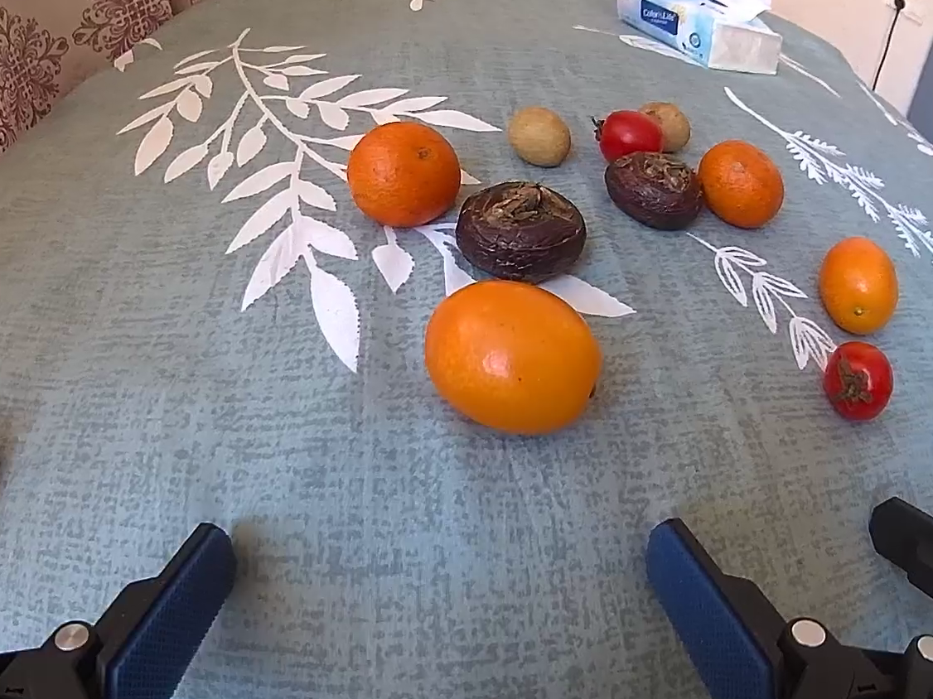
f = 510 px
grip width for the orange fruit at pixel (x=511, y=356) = 1.7 in
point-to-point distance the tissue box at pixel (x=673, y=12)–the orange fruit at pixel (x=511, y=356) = 14.7 in
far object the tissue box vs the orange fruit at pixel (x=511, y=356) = the tissue box
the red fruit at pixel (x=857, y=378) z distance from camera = 4.8 in
